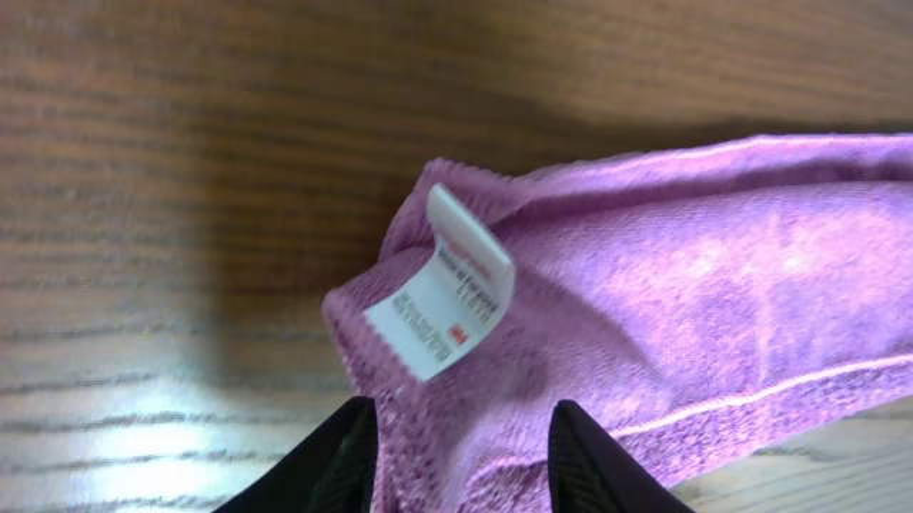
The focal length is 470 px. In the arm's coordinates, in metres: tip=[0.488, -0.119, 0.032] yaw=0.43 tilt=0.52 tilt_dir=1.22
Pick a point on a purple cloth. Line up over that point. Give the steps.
Purple cloth: pixel (708, 318)
Spot straight below the gripper: (446, 409)
Offset right in the picture ~ 0.099 m
Offset up in the picture ~ 0.010 m
Picture right, in the arm's axes = (cos(yaw), sin(yaw)) = (cos(0.43), sin(0.43)) = (0.909, 0.417)
Picture up, in the arm's axes = (-sin(yaw), cos(yaw)) = (-0.417, 0.909)
Move = offset right * picture right + offset up * picture up = 0.099 * (0.909, 0.417) + 0.010 * (-0.417, 0.909) = (0.086, 0.050) m
New position = tip + move = (0.488, -0.119) + (0.086, 0.050) = (0.574, -0.069) m
Distance to move = sqrt(0.086**2 + 0.050**2) = 0.099 m
Lined up already (within 0.02 m)? 0.099 >= 0.02, so no
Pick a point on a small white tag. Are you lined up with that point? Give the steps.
Small white tag: pixel (445, 308)
Spot straight below the gripper: (446, 409)
Offset right in the picture ~ -0.002 m
Offset up in the picture ~ 0.024 m
Picture right, in the arm's axes = (cos(yaw), sin(yaw)) = (cos(0.43), sin(0.43)) = (0.909, 0.417)
Picture up, in the arm's axes = (-sin(yaw), cos(yaw)) = (-0.417, 0.909)
Move = offset right * picture right + offset up * picture up = -0.002 * (0.909, 0.417) + 0.024 * (-0.417, 0.909) = (-0.012, 0.021) m
New position = tip + move = (0.488, -0.119) + (-0.012, 0.021) = (0.476, -0.098) m
Distance to move = sqrt((-0.012)**2 + 0.021**2) = 0.024 m
Lined up (within 0.02 m)? 0.024 >= 0.02, so no
